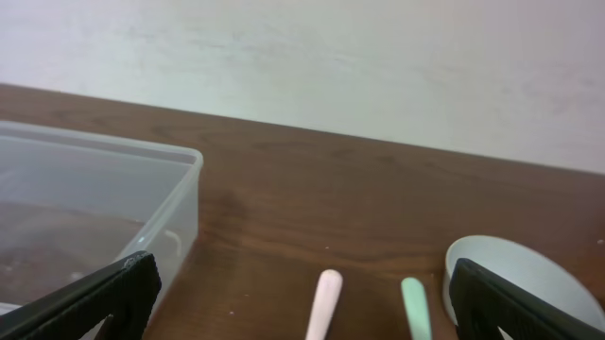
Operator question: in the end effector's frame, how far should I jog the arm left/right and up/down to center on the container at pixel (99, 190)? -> Shift 22.7cm to the left and 9.4cm down.
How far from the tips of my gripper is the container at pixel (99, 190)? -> Estimated at 33.6cm.
